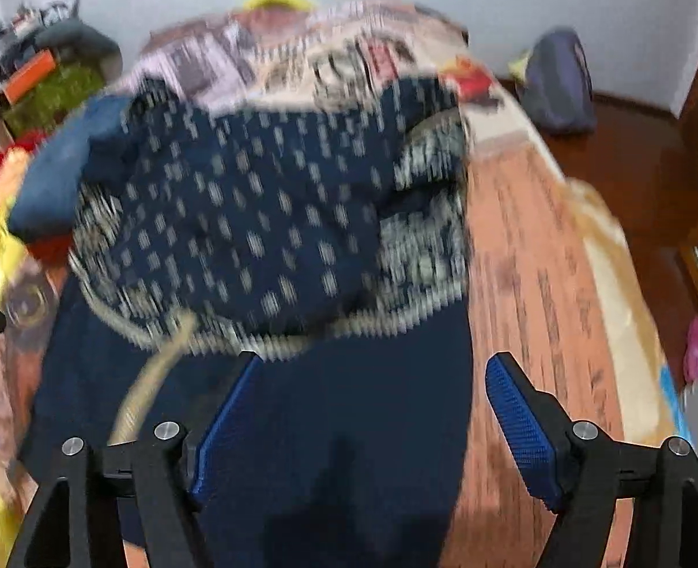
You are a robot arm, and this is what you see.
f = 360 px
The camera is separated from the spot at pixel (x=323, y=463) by 7.0 in.
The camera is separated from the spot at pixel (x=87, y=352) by 9.3 in.
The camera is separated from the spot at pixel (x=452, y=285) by 10.8 in.
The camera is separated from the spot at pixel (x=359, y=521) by 6.1 in.
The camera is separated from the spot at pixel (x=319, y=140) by 12.9 in.
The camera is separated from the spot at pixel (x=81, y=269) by 12.3 in.
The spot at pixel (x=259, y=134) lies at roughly 13.3 in from the camera.
